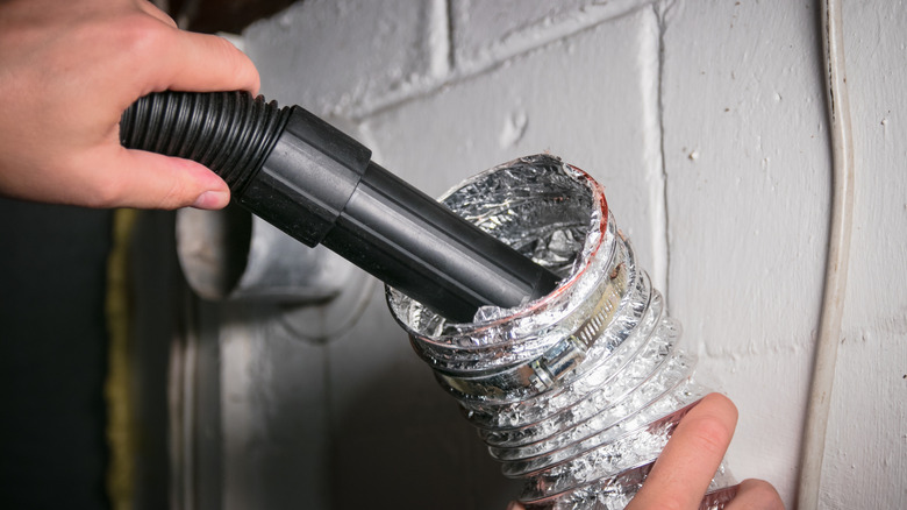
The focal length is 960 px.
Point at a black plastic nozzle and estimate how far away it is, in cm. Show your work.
Pixel: (336, 197)
Endpoints: (141, 99), (531, 298)
Size in pixels = sqrt((531 - 141)^2 + (298 - 99)^2) = 438 px
Actual size ≈ 23.0 cm
Distance = focal length * actual size / size in pixels = 960 * 23.0 / 438 = 50.4 cm
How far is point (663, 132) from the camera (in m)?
0.678
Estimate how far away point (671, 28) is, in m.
0.671
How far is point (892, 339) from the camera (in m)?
0.566
